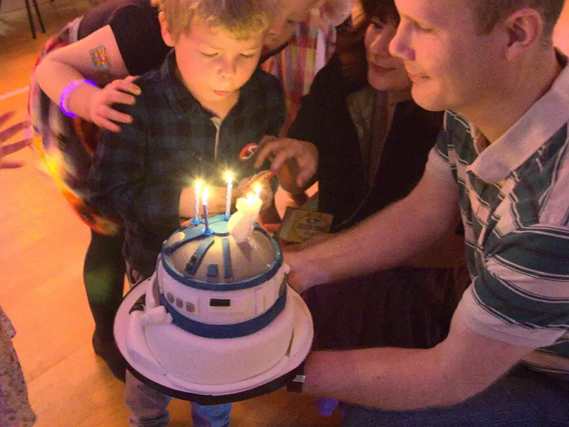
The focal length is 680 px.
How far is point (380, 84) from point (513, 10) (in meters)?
0.74

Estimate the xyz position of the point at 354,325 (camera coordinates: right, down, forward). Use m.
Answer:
(0.18, 0.29, 1.79)

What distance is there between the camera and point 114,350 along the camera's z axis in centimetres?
216

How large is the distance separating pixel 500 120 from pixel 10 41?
461 cm

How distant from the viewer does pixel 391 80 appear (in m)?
1.94

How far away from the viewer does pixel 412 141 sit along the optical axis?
2021mm

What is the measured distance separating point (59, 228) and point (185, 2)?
1812 millimetres

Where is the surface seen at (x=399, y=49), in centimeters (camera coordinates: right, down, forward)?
(23, -33, 137)

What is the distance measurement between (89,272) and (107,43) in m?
0.74

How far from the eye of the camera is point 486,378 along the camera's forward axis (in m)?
1.38

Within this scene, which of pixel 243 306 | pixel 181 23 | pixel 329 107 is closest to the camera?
pixel 243 306

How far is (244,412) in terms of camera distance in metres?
2.21

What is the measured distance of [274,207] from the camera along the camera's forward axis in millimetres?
2557

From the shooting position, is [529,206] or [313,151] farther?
[313,151]

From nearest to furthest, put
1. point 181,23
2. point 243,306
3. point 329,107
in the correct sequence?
point 243,306
point 181,23
point 329,107

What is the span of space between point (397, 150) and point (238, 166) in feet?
1.84

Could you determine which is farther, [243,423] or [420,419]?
[243,423]

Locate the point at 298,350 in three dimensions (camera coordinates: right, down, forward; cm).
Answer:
(2, 25, 125)

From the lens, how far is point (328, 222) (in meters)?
2.01

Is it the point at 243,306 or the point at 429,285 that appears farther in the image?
the point at 429,285

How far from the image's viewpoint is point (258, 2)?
4.64 ft

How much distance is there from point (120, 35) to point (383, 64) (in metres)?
0.74

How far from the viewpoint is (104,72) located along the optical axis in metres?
1.80
